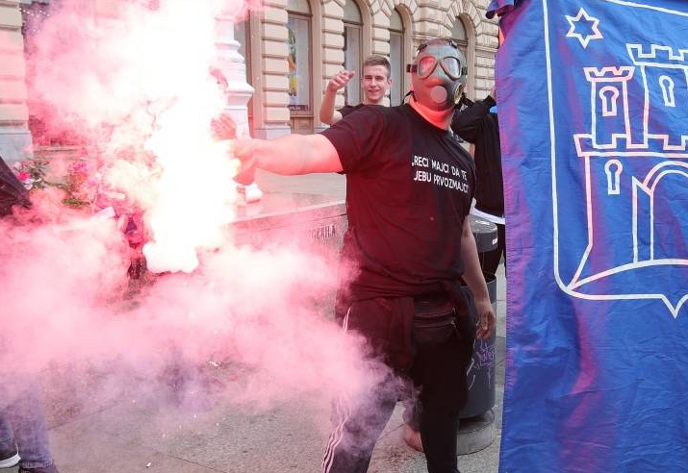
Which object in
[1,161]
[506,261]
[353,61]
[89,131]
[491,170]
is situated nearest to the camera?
[506,261]

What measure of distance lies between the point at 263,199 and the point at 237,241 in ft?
7.25

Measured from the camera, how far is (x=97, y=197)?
4754 mm

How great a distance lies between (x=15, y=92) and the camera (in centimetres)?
1234

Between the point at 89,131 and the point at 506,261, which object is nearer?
the point at 506,261

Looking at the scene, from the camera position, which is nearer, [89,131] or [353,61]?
[89,131]

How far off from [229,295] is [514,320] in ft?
8.81

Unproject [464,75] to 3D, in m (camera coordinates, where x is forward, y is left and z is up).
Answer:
(2.78, -0.47, 0.62)

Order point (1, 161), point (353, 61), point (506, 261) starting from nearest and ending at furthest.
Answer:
point (506, 261)
point (1, 161)
point (353, 61)

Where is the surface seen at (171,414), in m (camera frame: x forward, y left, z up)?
(4.29, 0.95, -1.01)

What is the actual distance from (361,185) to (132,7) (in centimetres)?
340

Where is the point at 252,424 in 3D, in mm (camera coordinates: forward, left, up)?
(4146, 483, -1037)

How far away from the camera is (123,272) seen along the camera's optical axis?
174 inches

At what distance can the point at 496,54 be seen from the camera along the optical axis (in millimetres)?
2656

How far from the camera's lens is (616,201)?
2.50m

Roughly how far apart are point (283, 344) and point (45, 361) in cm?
139

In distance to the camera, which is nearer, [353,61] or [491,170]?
[491,170]

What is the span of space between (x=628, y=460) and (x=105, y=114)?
13.1 ft

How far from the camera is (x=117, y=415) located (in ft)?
14.1

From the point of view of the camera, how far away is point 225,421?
13.8 ft

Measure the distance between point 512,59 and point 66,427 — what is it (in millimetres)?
3120

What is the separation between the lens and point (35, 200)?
442 cm

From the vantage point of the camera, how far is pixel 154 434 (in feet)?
13.3
